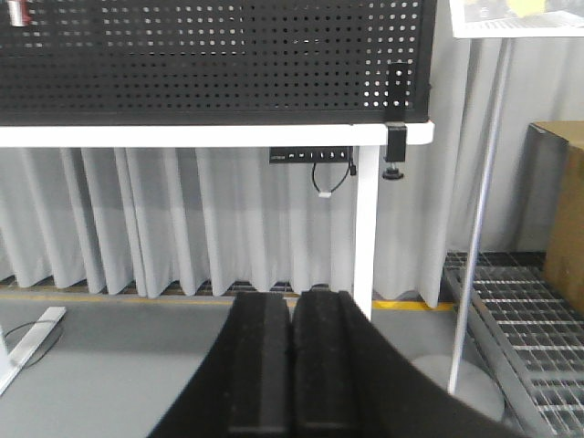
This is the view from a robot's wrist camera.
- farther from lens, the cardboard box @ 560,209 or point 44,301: Point 44,301.
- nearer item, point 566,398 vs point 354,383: Point 354,383.
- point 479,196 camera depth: 3.4 feet.
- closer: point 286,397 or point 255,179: Point 286,397.
